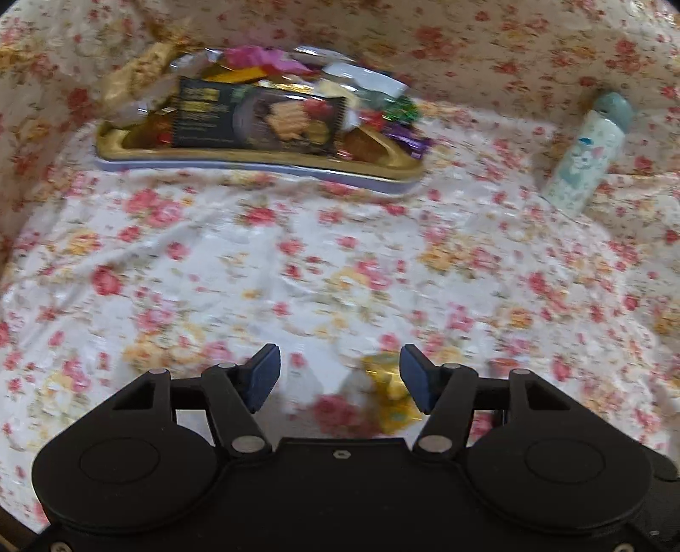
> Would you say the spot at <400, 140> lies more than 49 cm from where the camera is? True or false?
false
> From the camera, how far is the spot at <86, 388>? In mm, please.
~139 mm
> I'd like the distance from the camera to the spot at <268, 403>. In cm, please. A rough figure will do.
~17 cm
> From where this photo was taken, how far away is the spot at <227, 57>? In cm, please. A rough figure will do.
~24 cm
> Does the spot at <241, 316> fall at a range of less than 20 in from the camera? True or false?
true
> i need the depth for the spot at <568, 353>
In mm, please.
~241 mm
